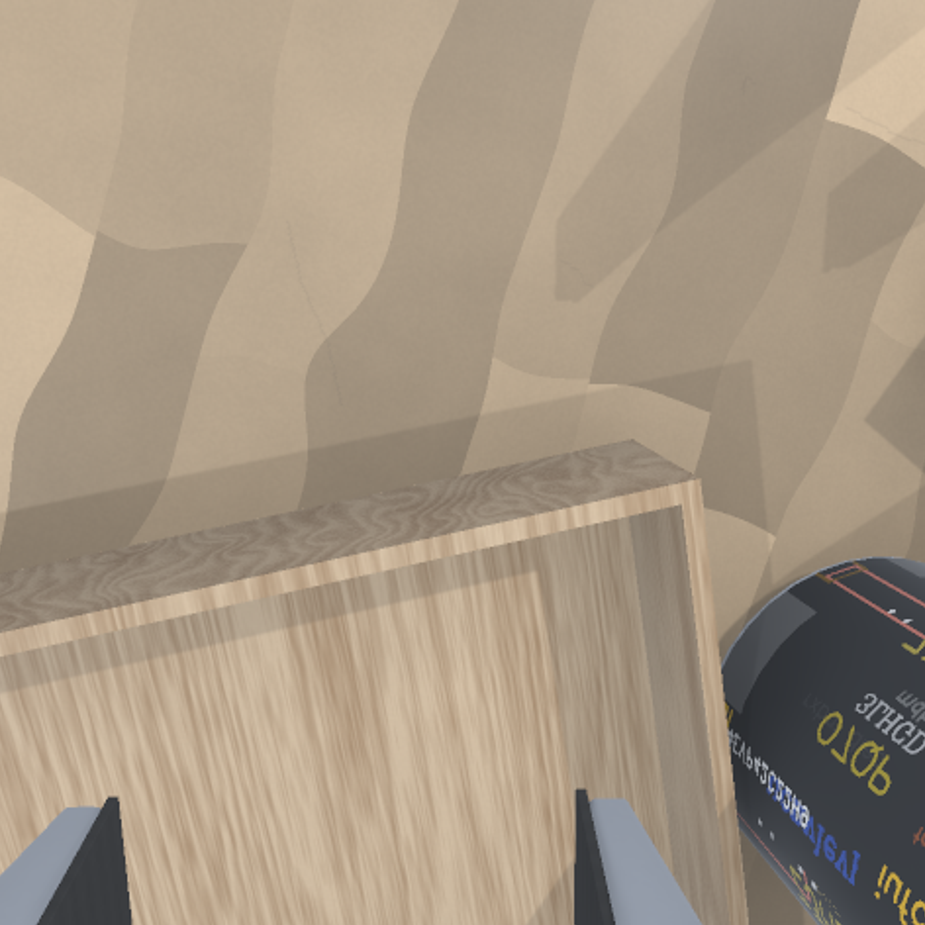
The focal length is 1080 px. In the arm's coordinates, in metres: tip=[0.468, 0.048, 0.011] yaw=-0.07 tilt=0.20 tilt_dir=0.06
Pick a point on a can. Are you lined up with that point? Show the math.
Can: at (910, 751)
Spot straight below the gripper: (303, 587)
Error right in the image: about 0.085 m
Error up in the image: about -0.024 m
Image right, in the arm's axes = (cos(yaw), sin(yaw)) = (cos(-0.07), sin(-0.07)) = (0.998, -0.070)
Image up, in the arm's axes = (-sin(yaw), cos(yaw)) = (0.070, 0.998)
Move = error right * image right + error up * image up = 0.085 * (0.998, -0.070) + (-0.024) * (0.070, 0.998) = (0.083, -0.030) m
New position = tip + move = (0.468, 0.048) + (0.083, -0.030) = (0.551, 0.018) m
Distance to move = sqrt(0.083^2 + (-0.030)^2) = 0.088 m
Lined up (within 0.02 m)? 0.088 >= 0.02, so no
